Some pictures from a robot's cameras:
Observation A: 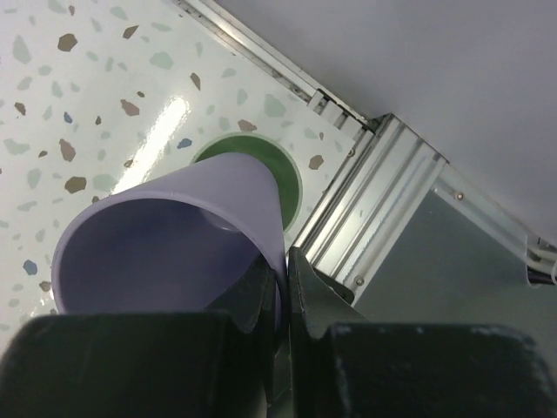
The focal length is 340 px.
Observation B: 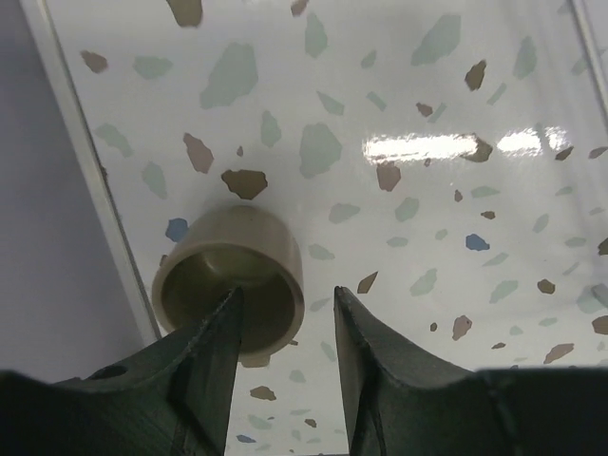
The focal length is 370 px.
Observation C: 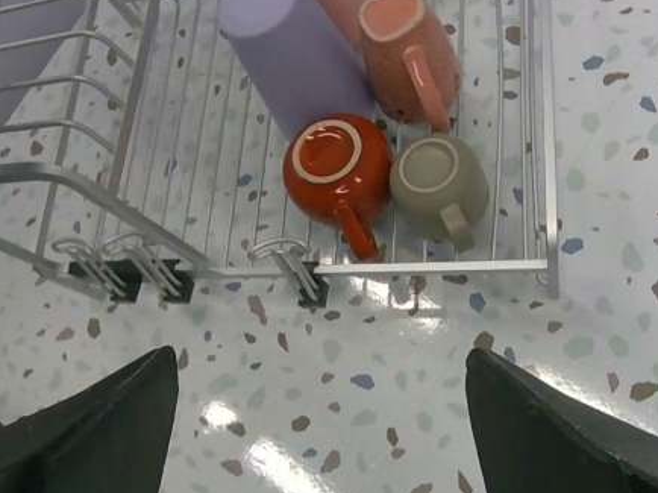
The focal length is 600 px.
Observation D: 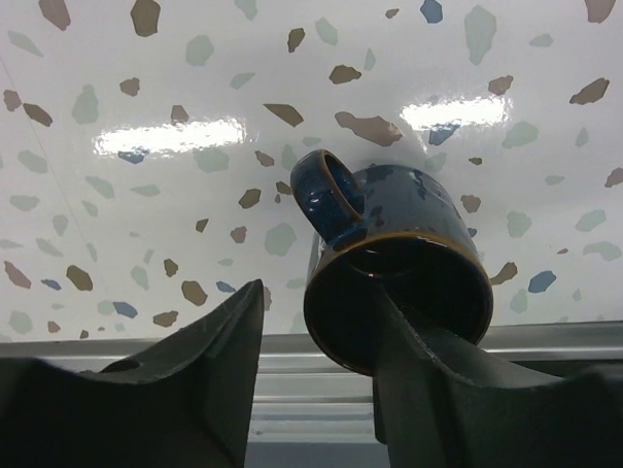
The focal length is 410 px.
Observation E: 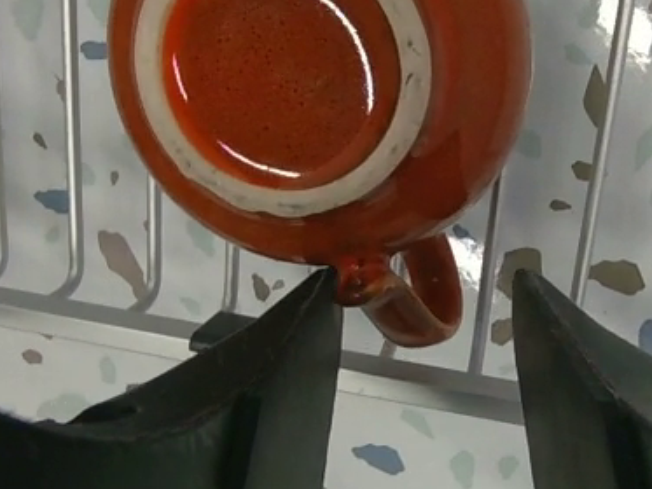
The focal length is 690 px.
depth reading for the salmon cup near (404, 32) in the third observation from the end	402 mm.
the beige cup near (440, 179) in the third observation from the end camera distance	393 mm.
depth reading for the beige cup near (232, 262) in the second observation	205 mm.
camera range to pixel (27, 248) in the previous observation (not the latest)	239 mm.
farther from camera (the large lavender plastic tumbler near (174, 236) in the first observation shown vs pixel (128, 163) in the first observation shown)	Pixel (128, 163) in the first observation shown.
